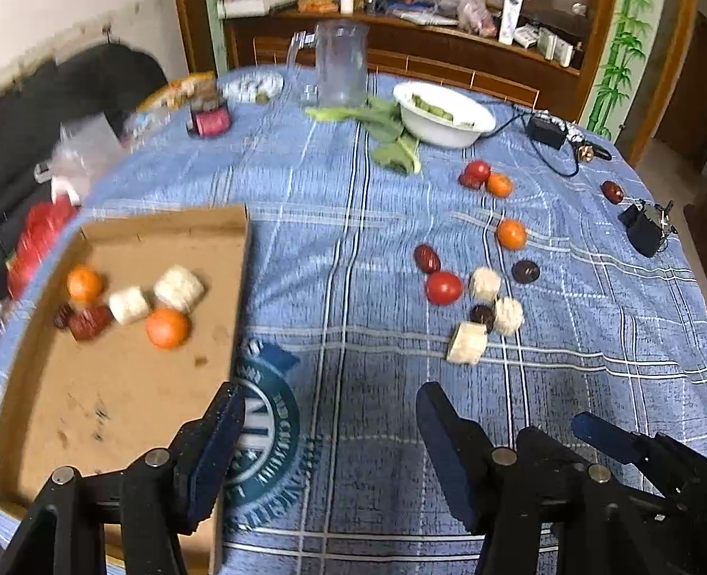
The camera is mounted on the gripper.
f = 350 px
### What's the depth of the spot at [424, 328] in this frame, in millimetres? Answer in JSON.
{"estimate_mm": 279}

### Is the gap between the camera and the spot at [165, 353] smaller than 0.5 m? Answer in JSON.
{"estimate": true}

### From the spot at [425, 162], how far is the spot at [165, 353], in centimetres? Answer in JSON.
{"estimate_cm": 37.4}

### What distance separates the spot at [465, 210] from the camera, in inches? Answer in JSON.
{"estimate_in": 14.6}

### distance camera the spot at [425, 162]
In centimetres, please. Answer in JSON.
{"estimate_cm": 42.5}

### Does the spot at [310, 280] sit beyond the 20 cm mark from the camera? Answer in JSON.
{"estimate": true}

